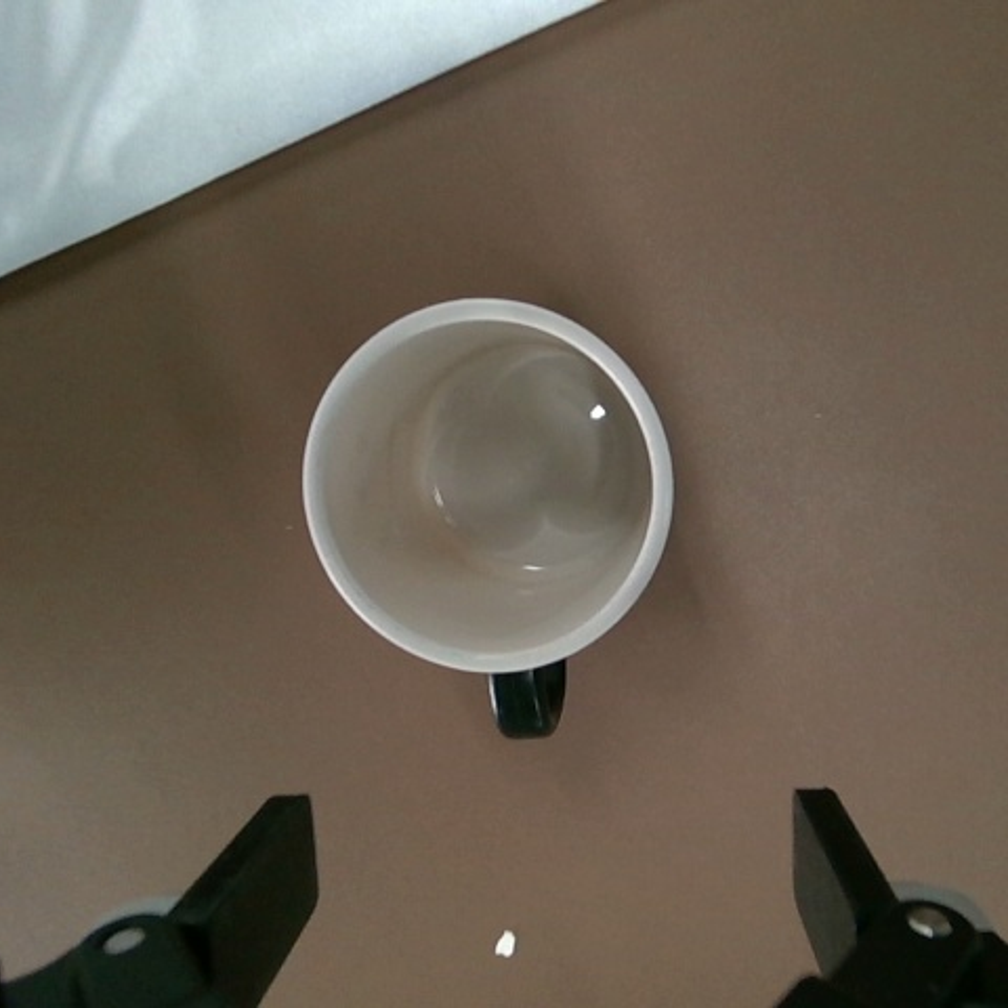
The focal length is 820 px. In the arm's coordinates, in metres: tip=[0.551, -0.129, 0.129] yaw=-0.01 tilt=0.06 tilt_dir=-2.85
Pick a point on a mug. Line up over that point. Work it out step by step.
Mug: pixel (488, 486)
Where the gripper would land: (597, 622)
Offset right in the picture ≈ -0.039 m
Offset up in the picture ≈ 0.051 m
Picture right, in the arm's axes = (cos(yaw), sin(yaw)) = (cos(-0.01), sin(-0.01)) = (1.000, -0.010)
Picture up, in the arm's axes = (-sin(yaw), cos(yaw)) = (0.010, 1.000)
Move = offset right * picture right + offset up * picture up = -0.039 * (1.000, -0.010) + 0.051 * (0.010, 1.000) = (-0.038, 0.051) m
Goal = tip + move = (0.551, -0.129) + (-0.038, 0.051) = (0.513, -0.078) m
Distance to move = sqrt((-0.038)^2 + 0.051^2) = 0.064 m
Lined up already (within 0.02 m)? 0.064 >= 0.02, so no
